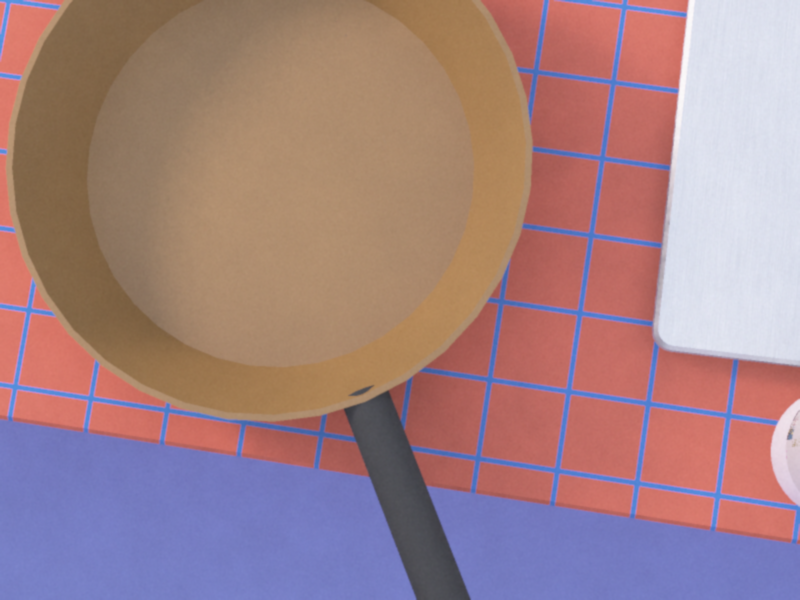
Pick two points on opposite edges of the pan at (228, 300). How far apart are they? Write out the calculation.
Actual span ≈ 19.9 cm
Edge pixels: (44, 300), (486, 300)
Span in pixels = 486 − 44 = 442 px
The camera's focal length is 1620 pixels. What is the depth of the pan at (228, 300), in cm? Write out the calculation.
Distance from the camera = focal length × actual span ÷ span in pixels = 1620 × 19.9 ÷ 442 = 72.9 cm
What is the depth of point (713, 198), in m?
0.75
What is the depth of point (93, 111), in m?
0.78
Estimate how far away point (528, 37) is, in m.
0.78
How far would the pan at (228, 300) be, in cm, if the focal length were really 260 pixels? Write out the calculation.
Distance from the camera = focal length × actual span ÷ span in pixels = 260 × 19.9 ÷ 442 = 11.7 cm
